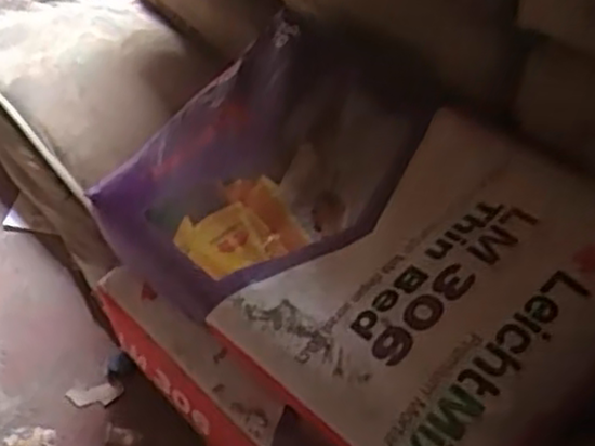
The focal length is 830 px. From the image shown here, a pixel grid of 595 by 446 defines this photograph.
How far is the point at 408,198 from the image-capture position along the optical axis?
81.4 cm

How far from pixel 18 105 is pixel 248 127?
0.44 meters

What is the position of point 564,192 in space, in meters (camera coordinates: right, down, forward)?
(0.244, -0.027, 0.792)

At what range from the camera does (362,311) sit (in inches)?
28.46

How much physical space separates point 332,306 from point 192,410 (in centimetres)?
24.4

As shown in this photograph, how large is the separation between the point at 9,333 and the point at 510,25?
715 millimetres

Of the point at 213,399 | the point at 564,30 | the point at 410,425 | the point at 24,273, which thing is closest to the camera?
the point at 410,425

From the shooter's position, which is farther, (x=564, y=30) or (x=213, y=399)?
(x=213, y=399)

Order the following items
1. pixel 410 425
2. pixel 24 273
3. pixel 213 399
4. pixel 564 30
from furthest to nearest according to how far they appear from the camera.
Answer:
1. pixel 24 273
2. pixel 213 399
3. pixel 564 30
4. pixel 410 425

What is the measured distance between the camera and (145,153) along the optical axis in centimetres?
93.6

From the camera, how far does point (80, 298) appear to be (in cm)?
109.4

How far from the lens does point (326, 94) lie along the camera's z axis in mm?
899

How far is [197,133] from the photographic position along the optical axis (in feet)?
3.03

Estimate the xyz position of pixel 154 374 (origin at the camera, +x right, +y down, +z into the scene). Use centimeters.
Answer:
(-16.1, 16.9, 91.8)

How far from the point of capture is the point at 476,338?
68.3cm

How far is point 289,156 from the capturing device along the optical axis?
2.833 ft

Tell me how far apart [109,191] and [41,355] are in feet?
0.93

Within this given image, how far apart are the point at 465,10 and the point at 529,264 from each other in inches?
12.02

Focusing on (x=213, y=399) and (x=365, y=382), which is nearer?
(x=365, y=382)

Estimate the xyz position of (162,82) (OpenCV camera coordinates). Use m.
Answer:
(-0.210, -0.218, 1.299)

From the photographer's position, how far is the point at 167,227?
83.2 centimetres

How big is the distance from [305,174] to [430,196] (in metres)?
0.13

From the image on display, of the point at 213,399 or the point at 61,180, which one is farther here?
the point at 61,180
